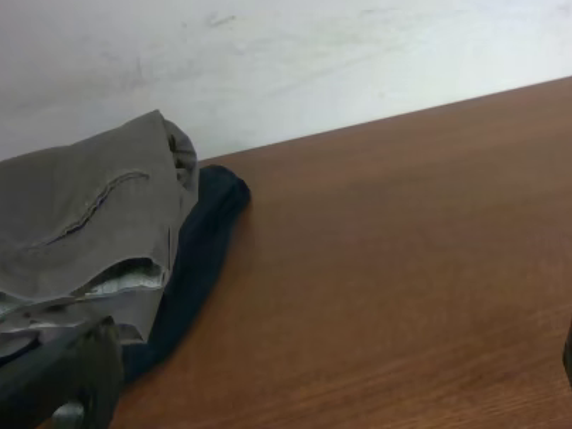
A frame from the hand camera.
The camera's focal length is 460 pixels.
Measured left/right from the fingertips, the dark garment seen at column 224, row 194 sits 0.119 meters left.
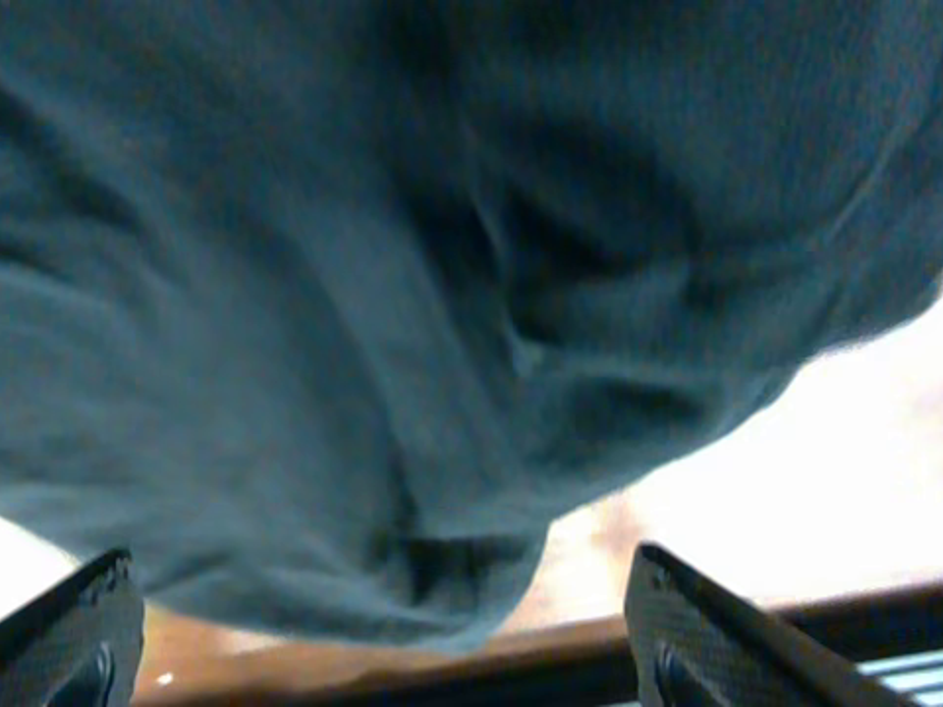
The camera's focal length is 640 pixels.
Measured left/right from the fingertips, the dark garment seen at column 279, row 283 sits 0.021 meters left.
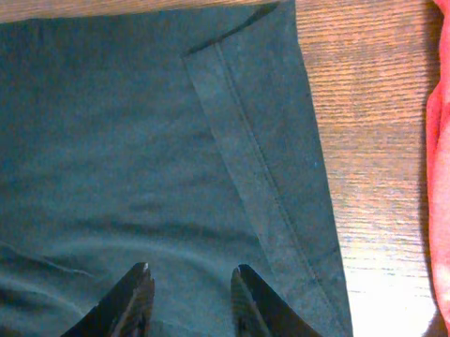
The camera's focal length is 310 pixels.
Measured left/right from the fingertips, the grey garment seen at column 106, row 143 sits 0.060 meters left.
